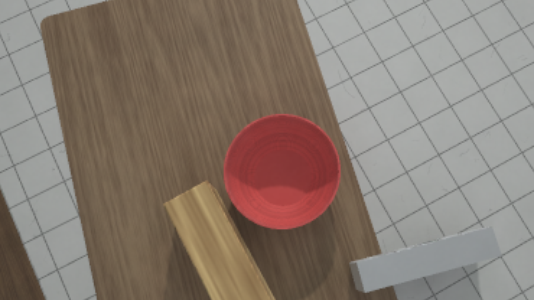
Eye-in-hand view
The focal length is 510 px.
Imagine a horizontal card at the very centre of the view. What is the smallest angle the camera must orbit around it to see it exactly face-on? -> approx. 13 deg
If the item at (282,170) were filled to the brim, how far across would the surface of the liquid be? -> approx. 0.081 m
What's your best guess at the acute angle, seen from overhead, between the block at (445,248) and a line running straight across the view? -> approx. 14 deg
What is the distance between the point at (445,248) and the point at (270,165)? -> approx. 0.143 m
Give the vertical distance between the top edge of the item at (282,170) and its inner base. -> approx. 0.032 m
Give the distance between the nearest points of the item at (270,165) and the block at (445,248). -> approx. 0.040 m
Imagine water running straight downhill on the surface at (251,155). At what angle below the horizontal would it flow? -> approx. 47 deg
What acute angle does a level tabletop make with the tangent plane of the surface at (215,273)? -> approx. 0 deg
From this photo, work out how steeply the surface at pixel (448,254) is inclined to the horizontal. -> approx. 0 deg
